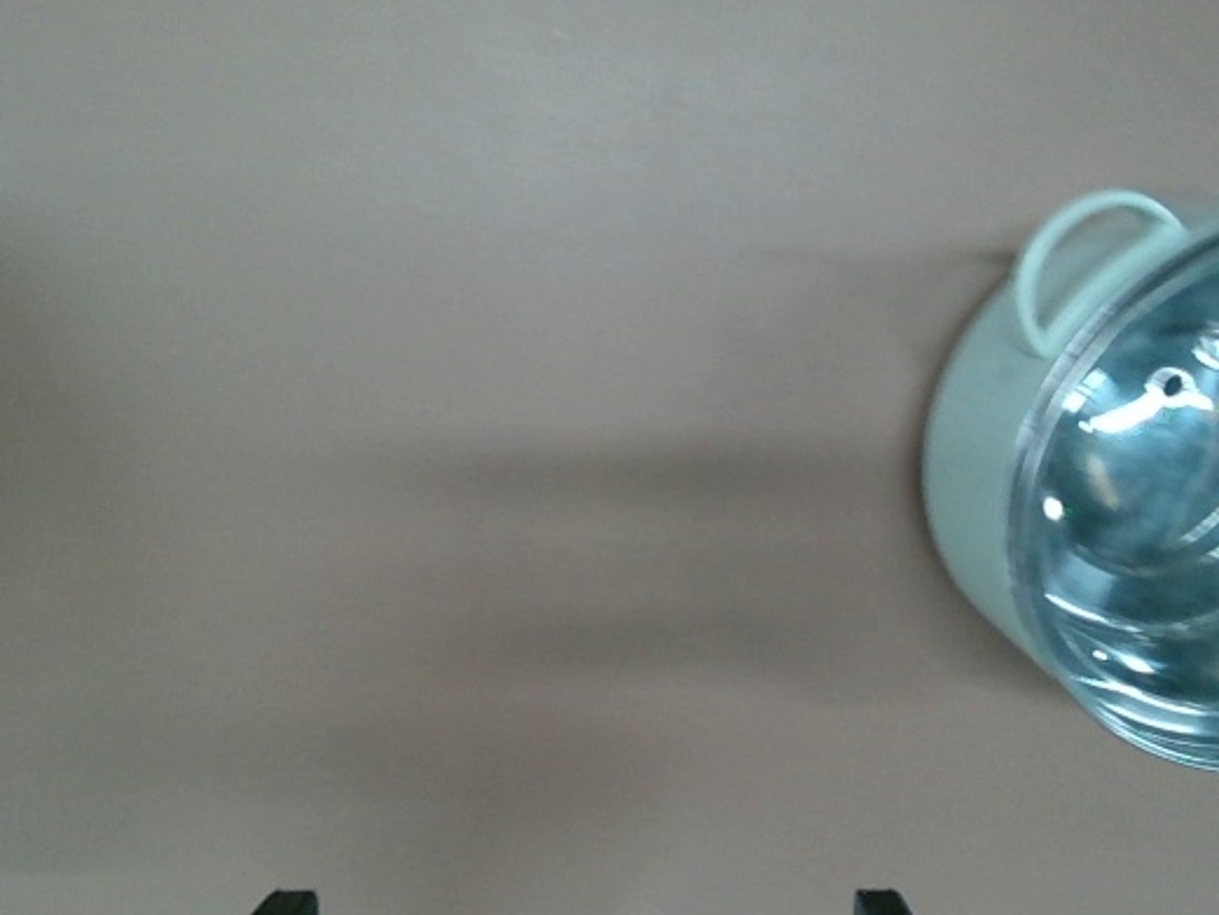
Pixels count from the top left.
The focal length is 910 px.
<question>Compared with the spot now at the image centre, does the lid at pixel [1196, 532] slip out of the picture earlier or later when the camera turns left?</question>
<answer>earlier</answer>
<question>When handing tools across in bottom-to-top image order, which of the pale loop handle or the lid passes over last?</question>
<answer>the pale loop handle</answer>
